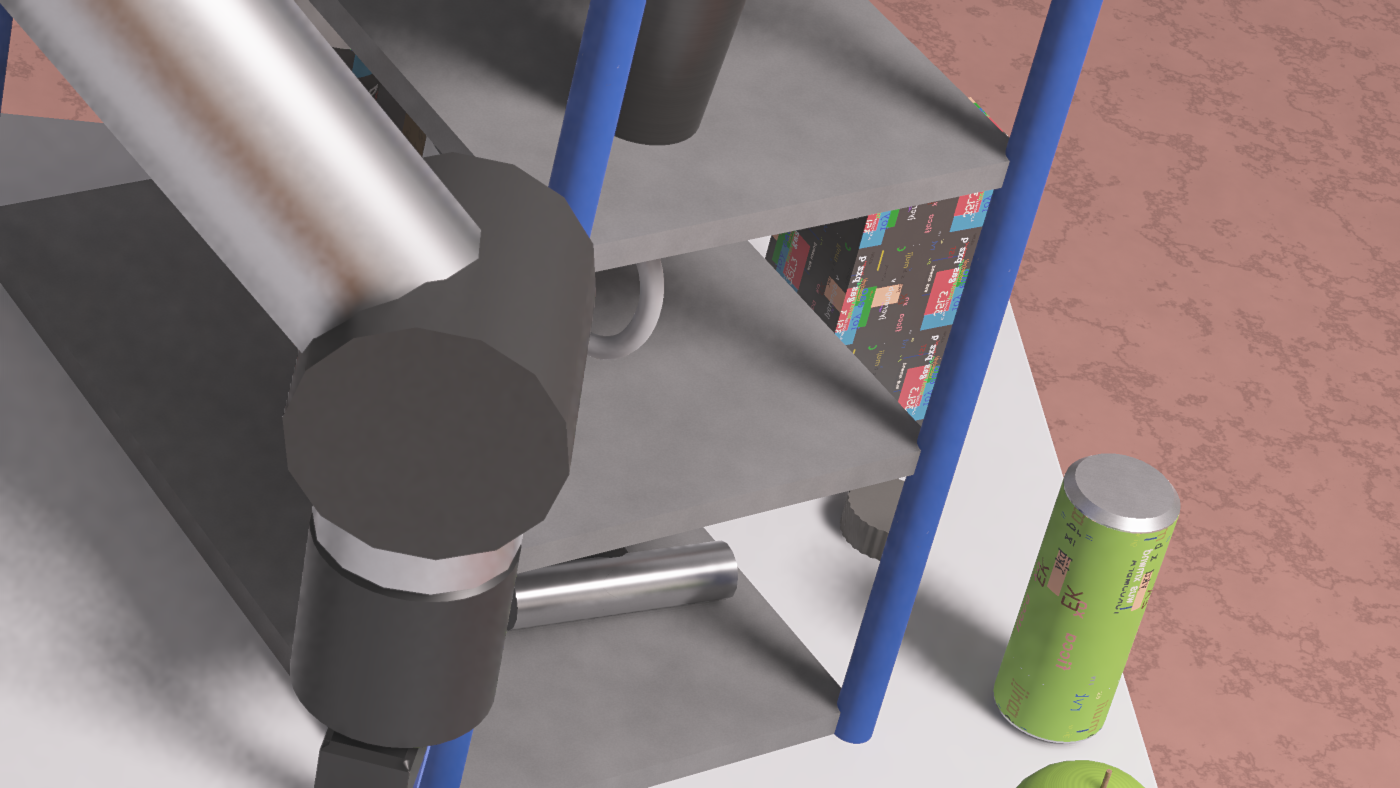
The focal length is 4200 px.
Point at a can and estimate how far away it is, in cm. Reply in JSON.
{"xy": [1086, 597], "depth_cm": 184.9}
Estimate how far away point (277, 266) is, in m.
1.267
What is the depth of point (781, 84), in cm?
170.1
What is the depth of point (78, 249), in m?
2.023
